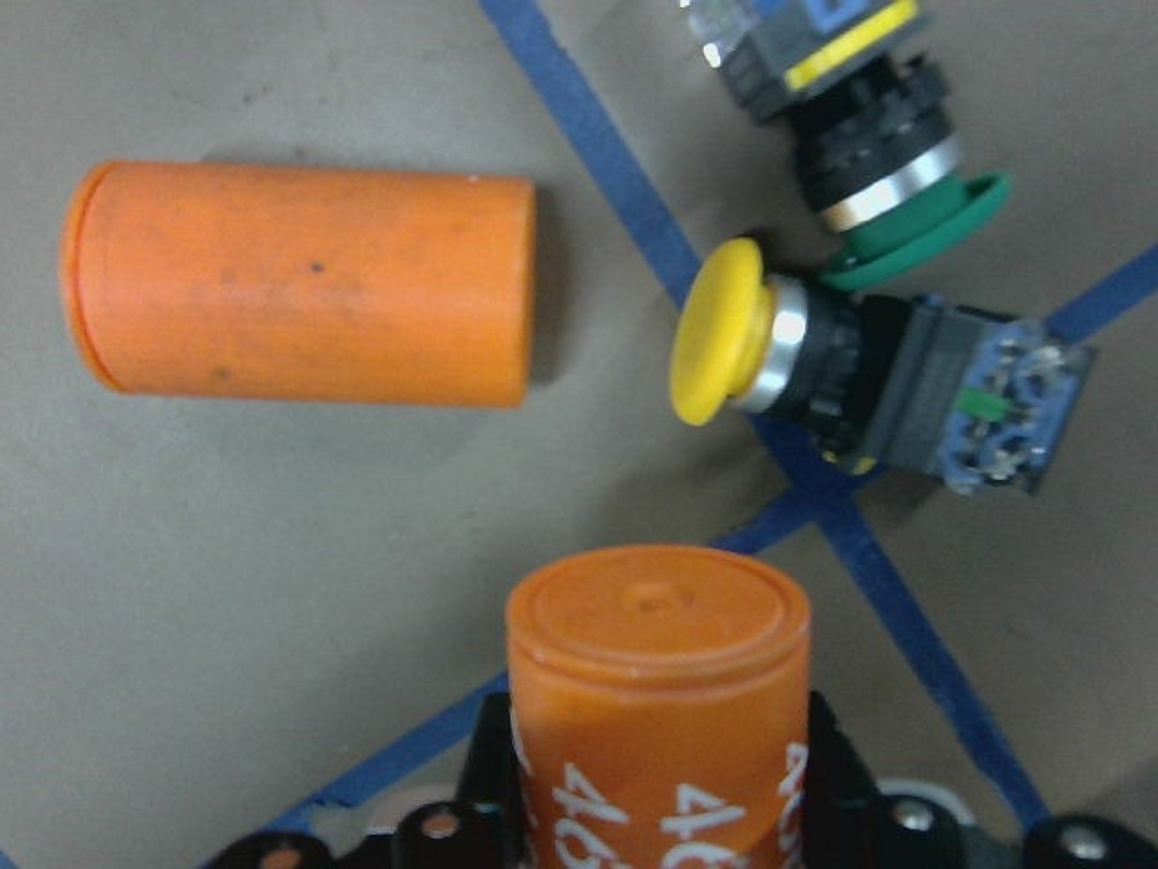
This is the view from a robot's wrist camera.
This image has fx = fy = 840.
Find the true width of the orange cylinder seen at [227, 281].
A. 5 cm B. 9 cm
A. 5 cm
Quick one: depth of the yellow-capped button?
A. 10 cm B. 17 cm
B. 17 cm
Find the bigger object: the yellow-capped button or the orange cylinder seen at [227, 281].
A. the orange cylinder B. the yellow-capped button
A. the orange cylinder
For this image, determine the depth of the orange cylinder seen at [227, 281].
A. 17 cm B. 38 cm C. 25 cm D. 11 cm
A. 17 cm
